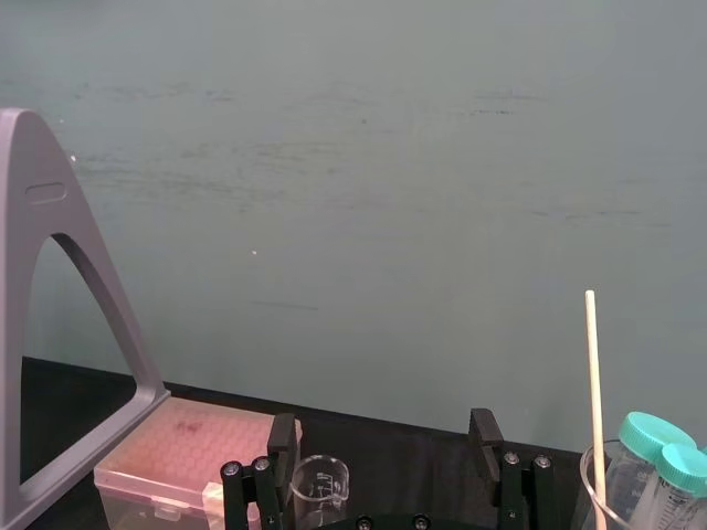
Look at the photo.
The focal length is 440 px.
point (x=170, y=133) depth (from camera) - 660 millimetres
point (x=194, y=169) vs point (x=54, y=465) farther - point (x=194, y=169)
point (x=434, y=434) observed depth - 394 millimetres
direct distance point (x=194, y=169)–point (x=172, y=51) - 167 millimetres
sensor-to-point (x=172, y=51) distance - 618 millimetres
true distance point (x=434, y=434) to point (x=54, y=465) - 309 millimetres
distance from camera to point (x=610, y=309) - 601 millimetres
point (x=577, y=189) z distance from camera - 562 millimetres
